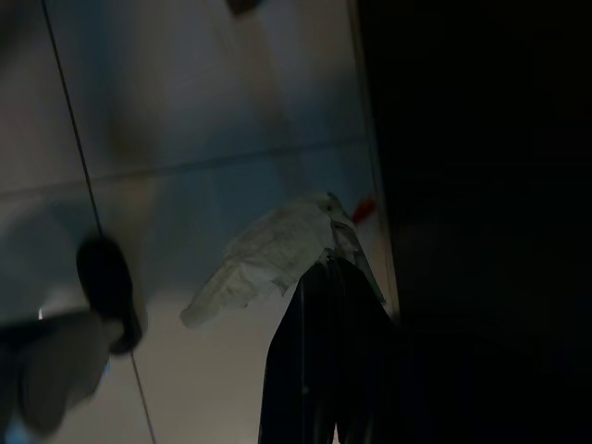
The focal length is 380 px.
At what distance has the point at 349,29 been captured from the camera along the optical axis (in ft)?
1.879

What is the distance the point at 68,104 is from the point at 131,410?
19.87 inches

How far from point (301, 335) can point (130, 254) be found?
1.875 ft

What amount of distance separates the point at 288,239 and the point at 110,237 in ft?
1.727

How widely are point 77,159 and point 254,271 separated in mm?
572

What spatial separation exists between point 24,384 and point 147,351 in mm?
327

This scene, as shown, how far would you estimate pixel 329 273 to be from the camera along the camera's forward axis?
9.9 centimetres

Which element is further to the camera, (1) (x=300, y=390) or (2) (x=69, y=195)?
(2) (x=69, y=195)

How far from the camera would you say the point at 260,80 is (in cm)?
58.6

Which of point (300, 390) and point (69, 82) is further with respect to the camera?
point (69, 82)

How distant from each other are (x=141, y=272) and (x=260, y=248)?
0.502 m

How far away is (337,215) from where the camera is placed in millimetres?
142

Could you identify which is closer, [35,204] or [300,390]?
[300,390]

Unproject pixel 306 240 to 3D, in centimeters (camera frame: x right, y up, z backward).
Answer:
(0.4, -0.8, -13.9)

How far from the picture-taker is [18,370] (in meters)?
0.294

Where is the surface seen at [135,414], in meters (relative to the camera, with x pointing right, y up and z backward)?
(-0.267, -0.328, -0.622)

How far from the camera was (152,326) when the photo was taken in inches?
23.63

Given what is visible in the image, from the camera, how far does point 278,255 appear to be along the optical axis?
13.8 cm

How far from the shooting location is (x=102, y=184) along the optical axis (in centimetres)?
57.2

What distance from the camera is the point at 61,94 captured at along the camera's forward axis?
0.589 m

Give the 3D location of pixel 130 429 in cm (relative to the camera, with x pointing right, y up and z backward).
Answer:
(-27.3, -35.1, -62.0)
